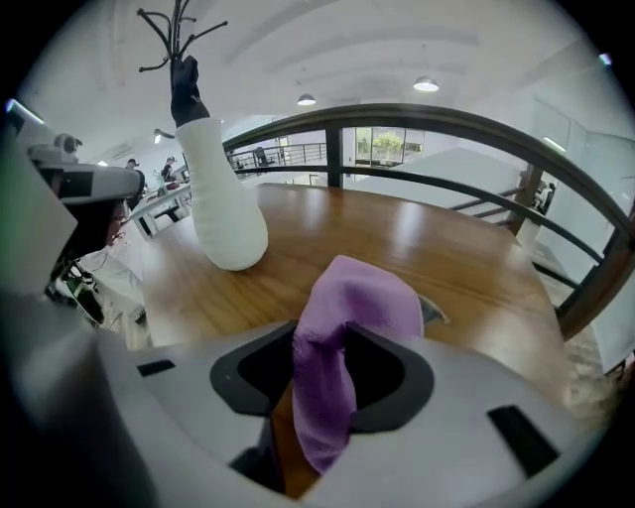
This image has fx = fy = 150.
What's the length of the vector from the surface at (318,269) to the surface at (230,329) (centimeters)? around 13.5cm
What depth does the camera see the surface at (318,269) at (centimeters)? around 20.9cm
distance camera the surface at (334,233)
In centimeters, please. around 28.0cm
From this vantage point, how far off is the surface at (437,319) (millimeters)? around 132mm
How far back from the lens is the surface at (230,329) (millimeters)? around 141mm
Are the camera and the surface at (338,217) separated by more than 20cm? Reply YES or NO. YES
